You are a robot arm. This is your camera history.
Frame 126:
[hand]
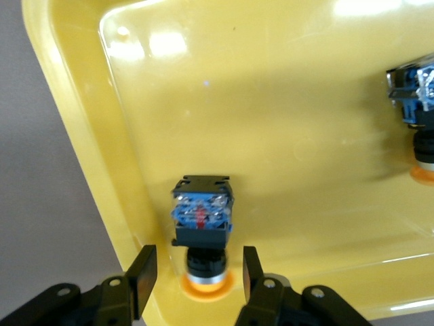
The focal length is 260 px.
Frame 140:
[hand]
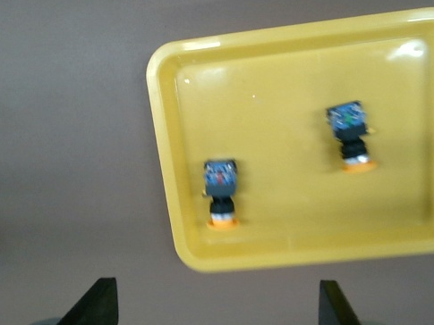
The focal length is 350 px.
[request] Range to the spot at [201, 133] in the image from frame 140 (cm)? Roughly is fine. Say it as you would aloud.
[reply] forty-one centimetres
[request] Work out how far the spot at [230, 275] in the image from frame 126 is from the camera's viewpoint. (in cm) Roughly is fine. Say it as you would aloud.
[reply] eighteen centimetres
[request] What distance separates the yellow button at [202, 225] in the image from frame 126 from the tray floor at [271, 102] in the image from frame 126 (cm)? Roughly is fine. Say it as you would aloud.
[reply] nine centimetres
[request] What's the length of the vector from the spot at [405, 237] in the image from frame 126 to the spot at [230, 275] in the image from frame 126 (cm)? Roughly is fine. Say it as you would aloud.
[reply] fourteen centimetres
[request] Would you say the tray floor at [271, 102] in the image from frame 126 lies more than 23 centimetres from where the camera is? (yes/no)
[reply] no
